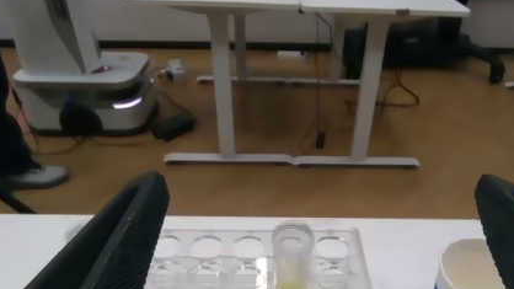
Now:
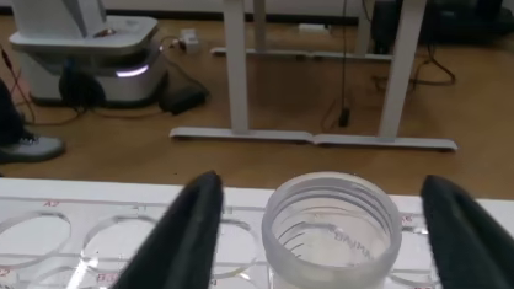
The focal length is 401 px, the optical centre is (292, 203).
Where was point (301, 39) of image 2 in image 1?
[280, 66]
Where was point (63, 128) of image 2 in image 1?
[65, 156]
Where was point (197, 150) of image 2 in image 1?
[189, 174]
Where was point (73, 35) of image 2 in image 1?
[72, 72]
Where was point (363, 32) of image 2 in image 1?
[335, 58]
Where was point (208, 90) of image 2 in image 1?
[195, 117]
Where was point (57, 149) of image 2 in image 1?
[62, 176]
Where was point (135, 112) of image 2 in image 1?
[131, 140]
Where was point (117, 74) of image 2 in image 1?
[113, 106]
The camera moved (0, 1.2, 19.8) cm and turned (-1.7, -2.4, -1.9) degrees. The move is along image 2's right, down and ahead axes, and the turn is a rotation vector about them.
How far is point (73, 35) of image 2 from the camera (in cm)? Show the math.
Match in image 1: (72, 72)
Lens distortion: small
With the camera's turn undone = (72, 72) rotated by (1.7, 2.4, 1.9) degrees = (96, 55)
Shift in x = 96 - 73 = 23 px
Pixels from centre = 96 - 292 = -196 px
Depth = (focal length × move right - pixels from centre × move ahead) / shift = (401 × 0 - (-196) × 19.8) / 23 = (0 - (-3880.8)) / 23 = 3880.8 / 23 = 168.7 cm
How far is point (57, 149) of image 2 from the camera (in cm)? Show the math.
Match in image 1: (62, 176)
Lens distortion: small
With the camera's turn undone = (62, 176) rotated by (1.7, 2.4, 1.9) degrees = (84, 158)
Shift in x = 84 - 57 = 27 px
Pixels from centre = 84 - 292 = -208 px
Depth = (focal length × move right - pixels from centre × move ahead) / shift = (401 × 0 - (-208) × 19.8) / 27 = (0 - (-4118.4)) / 27 = 4118.4 / 27 = 152.5 cm
